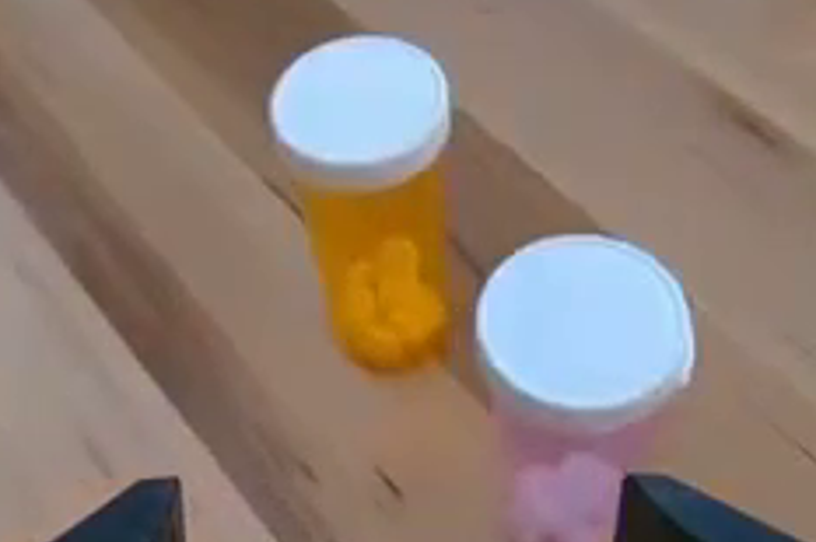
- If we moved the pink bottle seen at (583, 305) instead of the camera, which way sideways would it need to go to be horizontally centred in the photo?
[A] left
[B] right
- [A]
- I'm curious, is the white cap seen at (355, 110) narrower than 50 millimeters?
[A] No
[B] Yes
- [B]
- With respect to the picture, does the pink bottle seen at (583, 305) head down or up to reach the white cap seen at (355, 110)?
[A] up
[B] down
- [A]
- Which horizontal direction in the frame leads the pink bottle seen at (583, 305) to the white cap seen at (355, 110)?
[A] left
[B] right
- [A]
